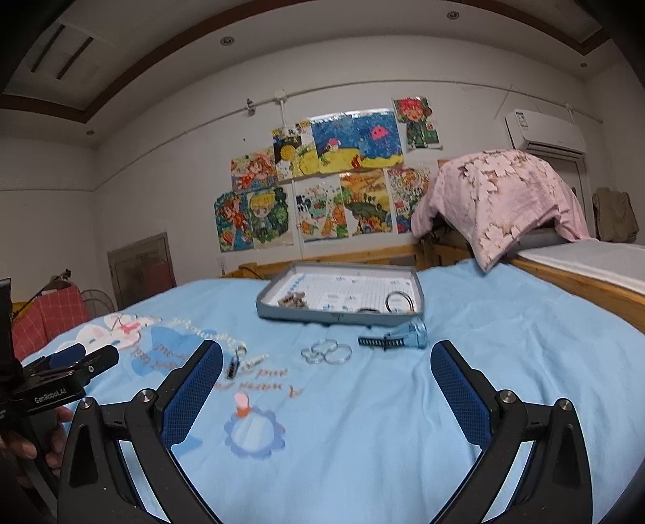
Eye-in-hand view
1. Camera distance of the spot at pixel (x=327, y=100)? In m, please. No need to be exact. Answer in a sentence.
The range from the camera to the spot at pixel (x=327, y=100) is 1.27 m.
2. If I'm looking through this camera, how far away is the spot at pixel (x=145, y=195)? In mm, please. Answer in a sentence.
Seen from the camera, the spot at pixel (x=145, y=195) lies at a depth of 1556 mm.
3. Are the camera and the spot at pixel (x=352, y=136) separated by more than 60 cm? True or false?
true
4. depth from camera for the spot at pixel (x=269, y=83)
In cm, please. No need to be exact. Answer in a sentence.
The camera is separated from the spot at pixel (x=269, y=83) by 129 cm.
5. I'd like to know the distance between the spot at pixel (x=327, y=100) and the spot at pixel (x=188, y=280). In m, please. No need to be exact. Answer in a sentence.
The straight-line distance between the spot at pixel (x=327, y=100) and the spot at pixel (x=188, y=280) is 1.54 m.
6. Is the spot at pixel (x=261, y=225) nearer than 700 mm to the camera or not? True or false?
false
